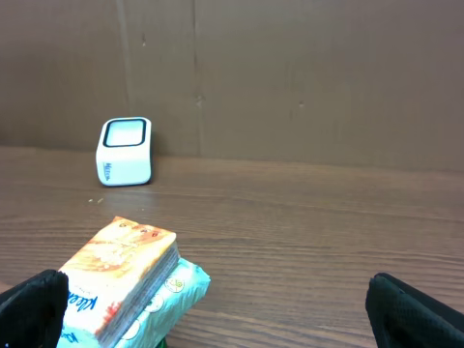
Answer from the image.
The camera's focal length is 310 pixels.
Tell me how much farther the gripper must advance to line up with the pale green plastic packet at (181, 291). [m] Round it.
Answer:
The pale green plastic packet at (181, 291) is 0.08 m ahead.
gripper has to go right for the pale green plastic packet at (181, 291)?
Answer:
Nope
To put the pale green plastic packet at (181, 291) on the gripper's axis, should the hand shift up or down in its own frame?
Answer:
In the gripper's own frame, pointing straight at the pale green plastic packet at (181, 291) requires the gripper to move down.
